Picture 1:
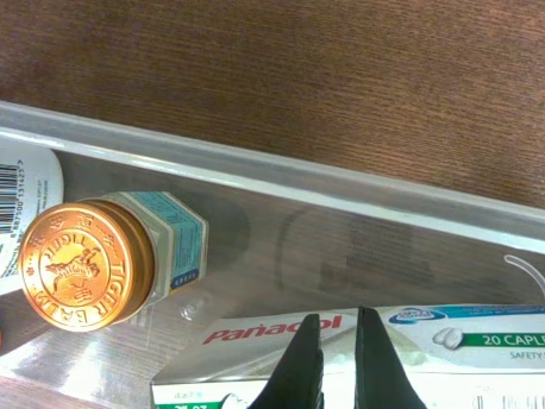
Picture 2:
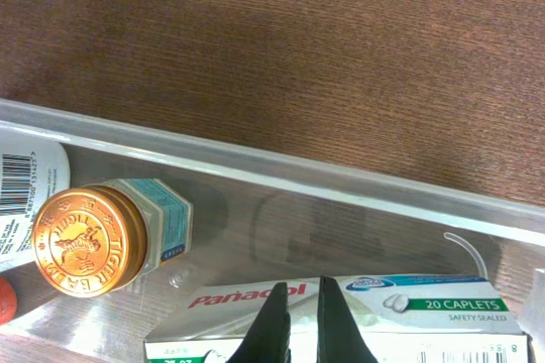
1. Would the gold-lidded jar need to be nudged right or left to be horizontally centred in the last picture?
Right.
